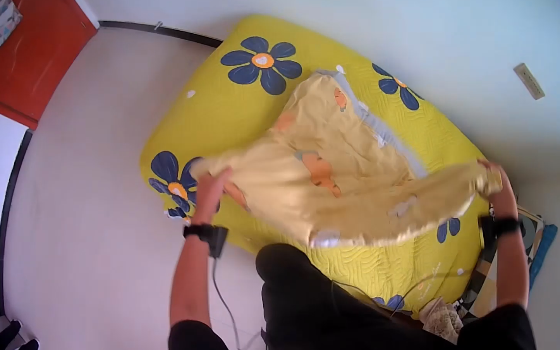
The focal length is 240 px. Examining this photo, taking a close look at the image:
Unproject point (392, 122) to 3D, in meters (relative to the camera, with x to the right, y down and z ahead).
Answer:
(0.462, -0.231, 0.900)

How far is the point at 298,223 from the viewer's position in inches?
21.54

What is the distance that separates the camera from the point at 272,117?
82.0cm

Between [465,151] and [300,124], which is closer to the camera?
[300,124]

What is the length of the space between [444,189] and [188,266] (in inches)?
22.32

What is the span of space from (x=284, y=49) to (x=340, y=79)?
0.899ft

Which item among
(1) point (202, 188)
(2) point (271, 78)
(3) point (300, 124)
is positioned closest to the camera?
(1) point (202, 188)

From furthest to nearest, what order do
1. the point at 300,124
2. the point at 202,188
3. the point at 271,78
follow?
1. the point at 271,78
2. the point at 300,124
3. the point at 202,188

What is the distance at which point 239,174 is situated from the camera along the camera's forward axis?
54.2cm

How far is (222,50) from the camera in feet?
2.891

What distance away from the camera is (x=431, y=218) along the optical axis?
42.2 centimetres

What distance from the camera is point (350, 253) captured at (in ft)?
2.647

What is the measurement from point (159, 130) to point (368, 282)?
966mm

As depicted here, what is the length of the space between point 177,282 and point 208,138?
50.8 cm

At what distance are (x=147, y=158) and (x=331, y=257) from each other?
749mm

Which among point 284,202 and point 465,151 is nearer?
point 284,202

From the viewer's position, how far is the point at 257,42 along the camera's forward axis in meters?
0.879

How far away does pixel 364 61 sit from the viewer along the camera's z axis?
3.100 feet

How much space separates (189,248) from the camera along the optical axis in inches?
15.79

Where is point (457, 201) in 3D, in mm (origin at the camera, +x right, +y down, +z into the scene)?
(369, 42, 392)

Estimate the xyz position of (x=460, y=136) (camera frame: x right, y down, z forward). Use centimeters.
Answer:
(86.6, -21.7, 90.0)

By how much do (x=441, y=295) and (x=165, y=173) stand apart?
128.3 centimetres

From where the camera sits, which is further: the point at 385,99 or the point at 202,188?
the point at 385,99
